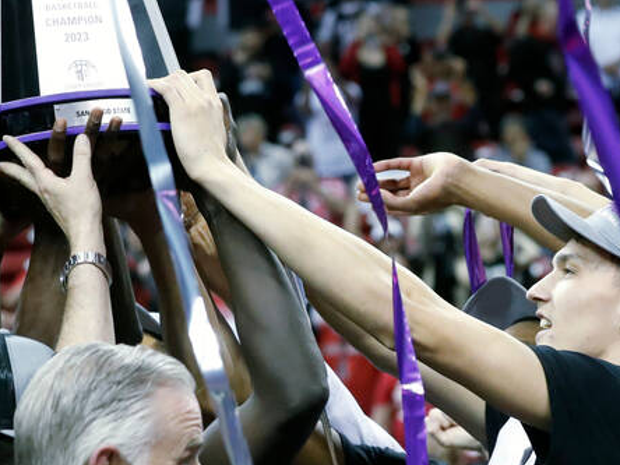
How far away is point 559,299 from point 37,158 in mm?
909

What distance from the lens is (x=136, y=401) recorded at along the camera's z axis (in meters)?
2.45

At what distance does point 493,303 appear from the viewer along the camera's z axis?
4173 mm

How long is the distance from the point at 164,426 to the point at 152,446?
29 mm

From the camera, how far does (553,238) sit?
144 inches

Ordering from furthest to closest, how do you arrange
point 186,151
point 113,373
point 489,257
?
1. point 489,257
2. point 186,151
3. point 113,373

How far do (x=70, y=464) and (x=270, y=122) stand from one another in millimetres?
11484

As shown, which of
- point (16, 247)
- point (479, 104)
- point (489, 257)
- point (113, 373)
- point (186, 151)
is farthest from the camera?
point (479, 104)

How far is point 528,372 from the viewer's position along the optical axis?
286cm

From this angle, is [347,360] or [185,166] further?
[347,360]

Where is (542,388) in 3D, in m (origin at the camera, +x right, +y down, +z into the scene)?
(0.34, 0.23, 2.87)

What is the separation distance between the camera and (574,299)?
3.26 metres

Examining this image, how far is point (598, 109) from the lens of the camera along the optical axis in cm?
225

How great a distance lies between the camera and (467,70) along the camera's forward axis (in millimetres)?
14271

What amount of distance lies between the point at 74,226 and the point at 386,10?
39.7 feet

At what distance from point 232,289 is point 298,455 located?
62 cm

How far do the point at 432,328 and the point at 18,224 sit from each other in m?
0.83

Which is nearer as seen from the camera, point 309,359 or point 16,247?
point 309,359

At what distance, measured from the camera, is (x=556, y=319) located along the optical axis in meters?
3.28

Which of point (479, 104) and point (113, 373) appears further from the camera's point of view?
point (479, 104)

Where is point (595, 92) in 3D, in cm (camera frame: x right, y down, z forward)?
(33, -16, 224)

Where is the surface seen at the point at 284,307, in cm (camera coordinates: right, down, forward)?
(-4, 11, 289)

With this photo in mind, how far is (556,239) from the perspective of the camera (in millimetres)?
3612
